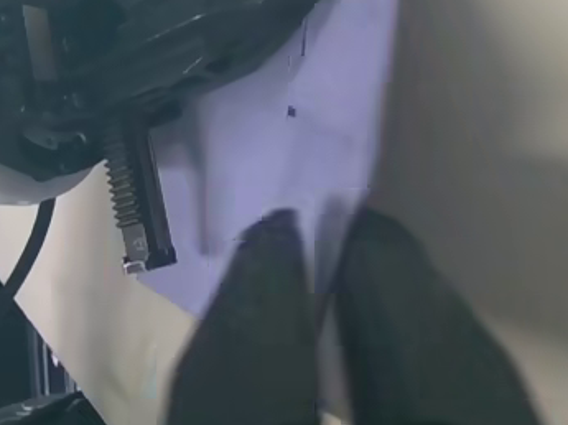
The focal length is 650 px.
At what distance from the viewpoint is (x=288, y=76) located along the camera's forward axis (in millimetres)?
145

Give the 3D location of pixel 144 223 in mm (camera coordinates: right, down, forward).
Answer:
(-38, 3, 174)

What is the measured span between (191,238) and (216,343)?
5.11 inches

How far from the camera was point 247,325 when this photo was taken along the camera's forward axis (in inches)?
2.77

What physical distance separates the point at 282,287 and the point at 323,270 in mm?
11

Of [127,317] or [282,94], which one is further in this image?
[127,317]

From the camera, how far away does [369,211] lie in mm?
88

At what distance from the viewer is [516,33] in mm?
102

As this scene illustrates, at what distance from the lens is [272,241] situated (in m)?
0.084

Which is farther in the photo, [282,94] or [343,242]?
[282,94]

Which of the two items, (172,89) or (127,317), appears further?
(127,317)

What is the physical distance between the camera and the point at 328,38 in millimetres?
131

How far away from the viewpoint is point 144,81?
5.62 inches

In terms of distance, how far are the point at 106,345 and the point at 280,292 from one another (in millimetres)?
235

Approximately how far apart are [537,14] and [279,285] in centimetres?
6.1

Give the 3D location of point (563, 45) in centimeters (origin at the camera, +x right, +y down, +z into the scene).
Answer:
(4.3, -2.5, 9.7)

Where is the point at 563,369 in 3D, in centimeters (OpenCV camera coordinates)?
(4.4, 2.5, 10.4)

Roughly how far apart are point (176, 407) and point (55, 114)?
0.350 feet

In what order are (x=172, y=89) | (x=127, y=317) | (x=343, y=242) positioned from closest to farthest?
(x=343, y=242) → (x=172, y=89) → (x=127, y=317)

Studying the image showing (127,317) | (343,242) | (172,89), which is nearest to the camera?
(343,242)

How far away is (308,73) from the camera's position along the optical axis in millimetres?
137

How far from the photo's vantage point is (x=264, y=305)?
73 mm
